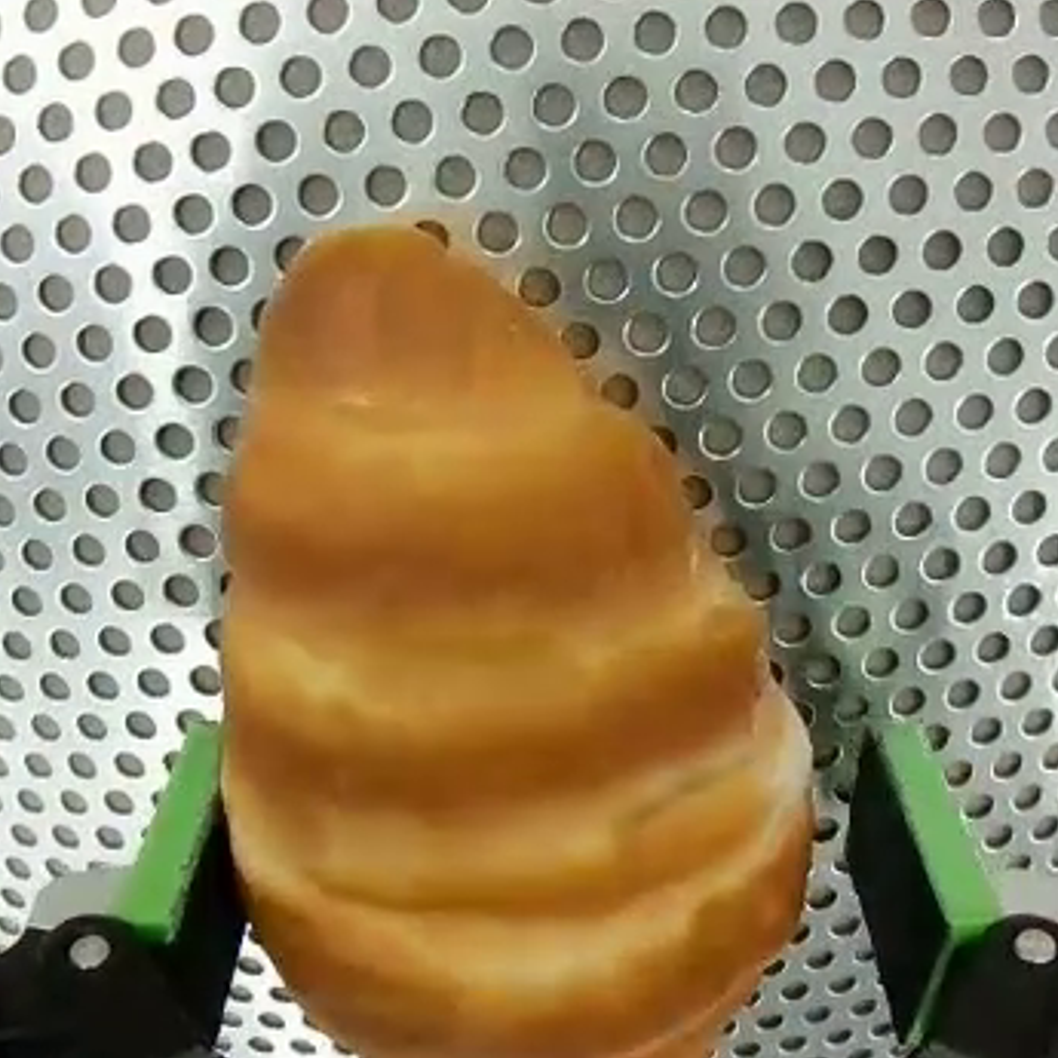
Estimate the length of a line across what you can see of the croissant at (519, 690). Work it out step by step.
True size ≈ 5.9 cm
Endpoints: (228, 690), (777, 690)
Apparent size = 777 − 228 = 549 px
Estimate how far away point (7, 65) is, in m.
0.122
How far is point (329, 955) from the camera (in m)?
0.109
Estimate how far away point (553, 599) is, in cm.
10.7
